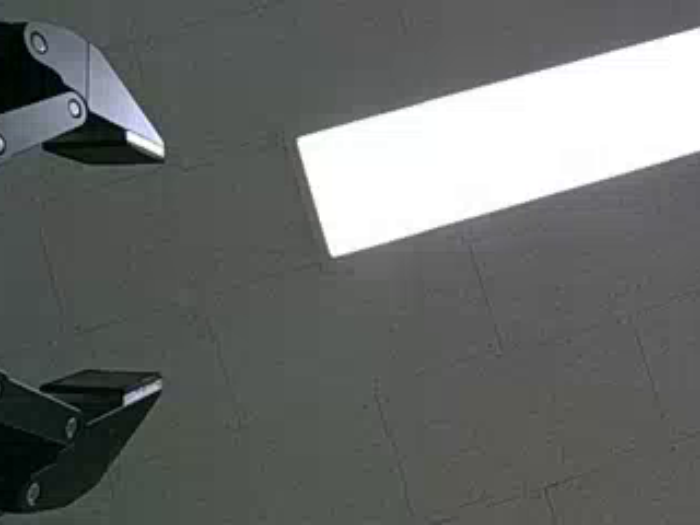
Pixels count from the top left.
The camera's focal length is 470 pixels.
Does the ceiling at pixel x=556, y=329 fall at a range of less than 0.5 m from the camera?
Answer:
No
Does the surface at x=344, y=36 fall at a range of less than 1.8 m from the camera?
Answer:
Yes
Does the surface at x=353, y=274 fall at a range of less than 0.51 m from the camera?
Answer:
No
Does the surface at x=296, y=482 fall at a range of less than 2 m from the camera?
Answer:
Yes
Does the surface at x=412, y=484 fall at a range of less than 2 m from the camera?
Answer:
Yes
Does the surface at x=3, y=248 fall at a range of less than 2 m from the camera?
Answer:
Yes
